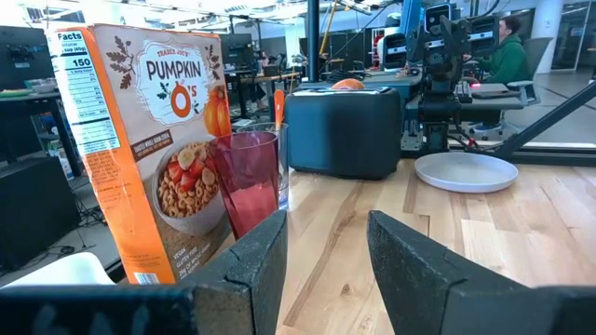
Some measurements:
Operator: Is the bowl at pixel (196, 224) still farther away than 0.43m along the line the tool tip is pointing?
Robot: no
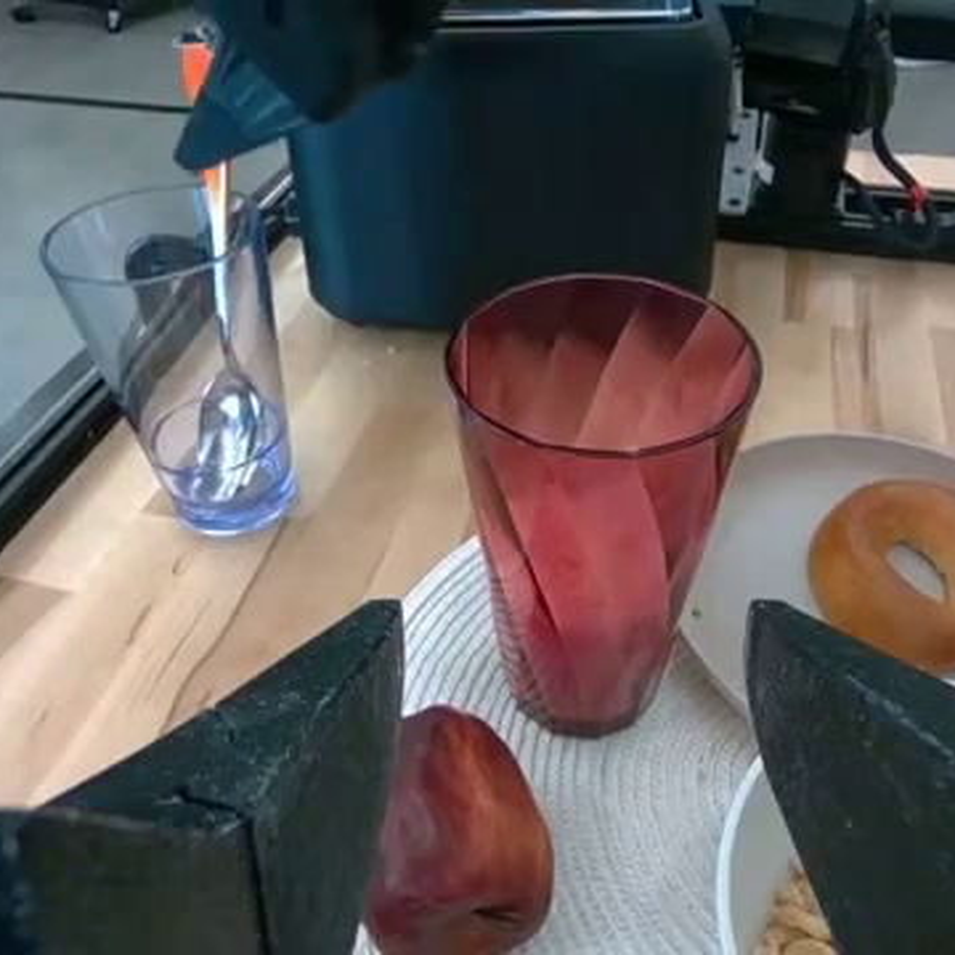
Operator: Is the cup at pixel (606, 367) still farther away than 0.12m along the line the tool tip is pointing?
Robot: yes
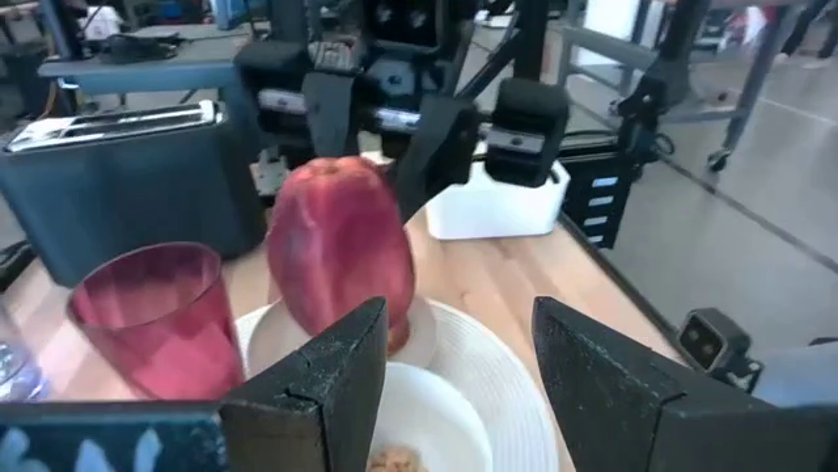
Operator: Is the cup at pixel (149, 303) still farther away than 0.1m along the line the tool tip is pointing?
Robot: yes
